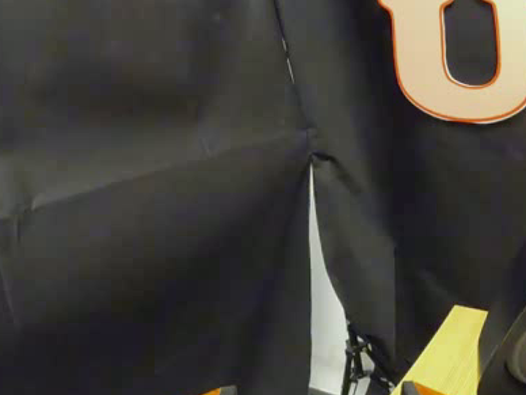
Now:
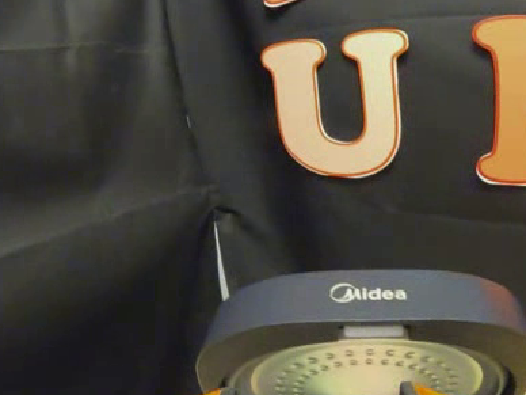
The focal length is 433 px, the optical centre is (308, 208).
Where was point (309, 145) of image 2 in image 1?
[431, 88]
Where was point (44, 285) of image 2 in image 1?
[136, 229]
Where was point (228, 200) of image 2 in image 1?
[328, 146]
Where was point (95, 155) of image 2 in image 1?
[198, 86]
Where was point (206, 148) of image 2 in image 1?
[307, 92]
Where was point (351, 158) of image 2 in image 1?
[480, 102]
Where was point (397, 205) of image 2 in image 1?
out of view
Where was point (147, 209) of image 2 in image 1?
[248, 151]
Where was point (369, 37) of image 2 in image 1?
out of view
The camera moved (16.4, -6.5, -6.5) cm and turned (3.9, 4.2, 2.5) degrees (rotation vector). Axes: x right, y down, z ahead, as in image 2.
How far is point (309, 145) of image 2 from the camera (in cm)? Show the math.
Match in image 1: (431, 88)
Lens distortion: too large to triangulate
Depth by eye ≈ 86.1 cm
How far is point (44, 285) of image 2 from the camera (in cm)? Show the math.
Match in image 1: (136, 229)
Lens distortion: too large to triangulate
Depth by eye ≈ 63.8 cm
